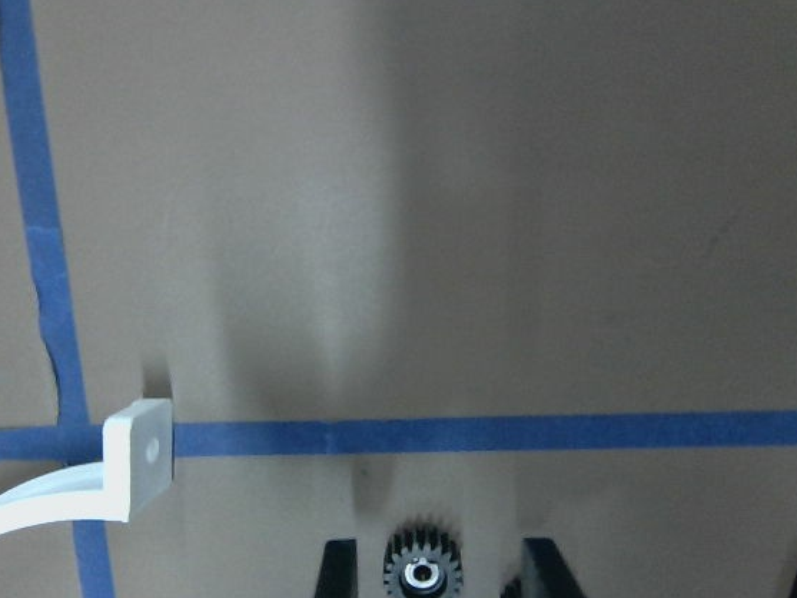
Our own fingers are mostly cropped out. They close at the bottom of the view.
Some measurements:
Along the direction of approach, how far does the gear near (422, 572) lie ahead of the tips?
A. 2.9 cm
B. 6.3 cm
A. 2.9 cm
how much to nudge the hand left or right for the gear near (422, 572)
left by 0.2 cm
